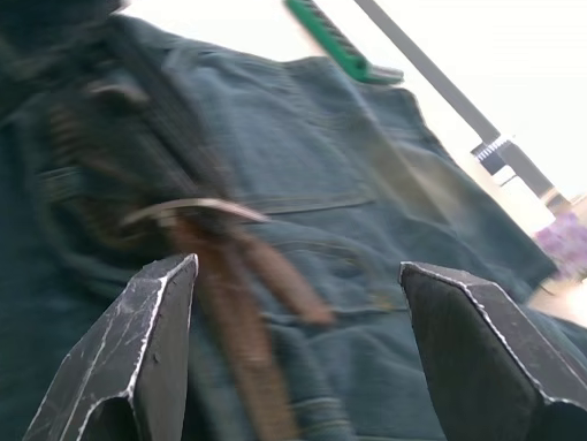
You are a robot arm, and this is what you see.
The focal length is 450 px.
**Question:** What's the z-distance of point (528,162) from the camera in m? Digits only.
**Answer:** 0.706

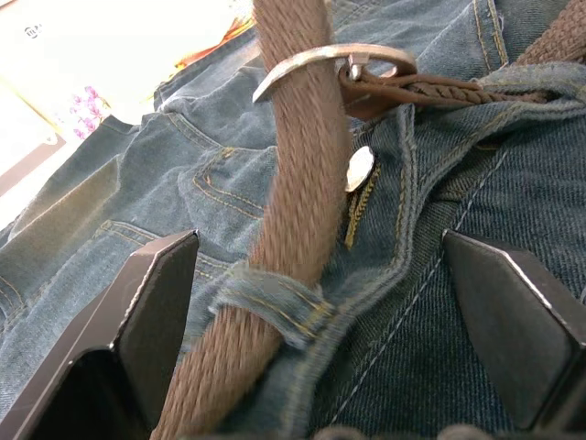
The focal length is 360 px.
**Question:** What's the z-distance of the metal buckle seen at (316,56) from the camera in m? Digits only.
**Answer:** 0.102

